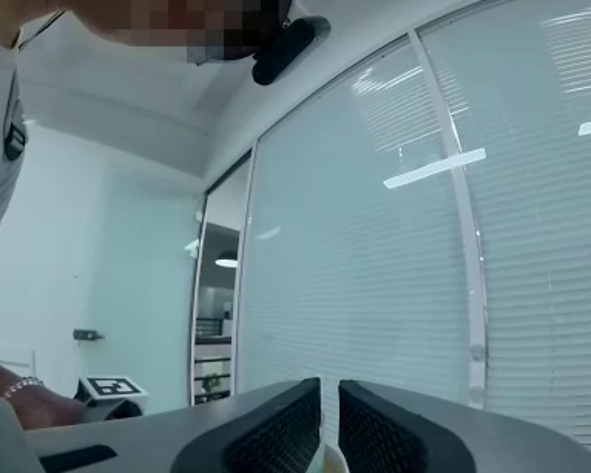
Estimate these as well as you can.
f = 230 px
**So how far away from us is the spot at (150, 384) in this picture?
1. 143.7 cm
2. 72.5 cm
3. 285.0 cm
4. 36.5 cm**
1. 143.7 cm

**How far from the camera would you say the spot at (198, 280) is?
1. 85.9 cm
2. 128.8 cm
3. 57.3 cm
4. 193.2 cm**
4. 193.2 cm

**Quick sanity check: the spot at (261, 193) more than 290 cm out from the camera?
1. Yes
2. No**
2. No

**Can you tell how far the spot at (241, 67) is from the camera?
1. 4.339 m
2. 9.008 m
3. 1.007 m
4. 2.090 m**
4. 2.090 m

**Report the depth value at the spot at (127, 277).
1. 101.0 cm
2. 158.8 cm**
2. 158.8 cm

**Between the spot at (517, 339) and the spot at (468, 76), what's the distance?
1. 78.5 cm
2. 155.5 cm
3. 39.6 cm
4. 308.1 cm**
1. 78.5 cm

